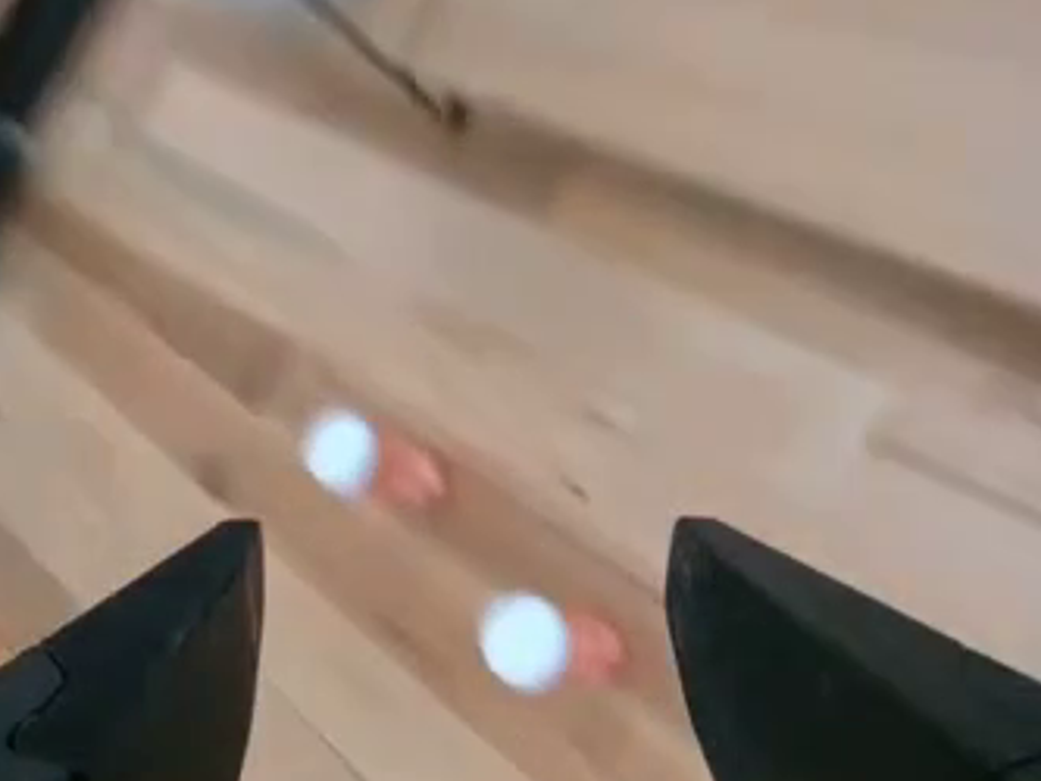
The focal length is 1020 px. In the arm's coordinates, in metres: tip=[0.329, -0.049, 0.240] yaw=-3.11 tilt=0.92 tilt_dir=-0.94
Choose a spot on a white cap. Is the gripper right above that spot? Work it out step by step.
White cap: at (523, 632)
Spot straight below the gripper: (921, 687)
Offset right in the image ≈ -0.095 m
Offset up in the image ≈ 0.017 m
Image right, in the arm's axes = (cos(yaw), sin(yaw)) = (cos(-3.11), sin(-3.11)) = (-1.000, -0.032)
Image up, in the arm's axes = (-sin(yaw), cos(yaw)) = (0.032, -1.000)
Move = offset right × image right + offset up × image up = -0.095 × (-1.000, -0.032) + 0.017 × (0.032, -1.000) = (0.096, -0.014) m
New position = tip + move = (0.329, -0.049) + (0.096, -0.014) = (0.425, -0.063) m
Length of the move = √(0.096² + (-0.014)²) = 0.097 m
Lined up (within 0.02 m)? 0.097 ≥ 0.02, so no
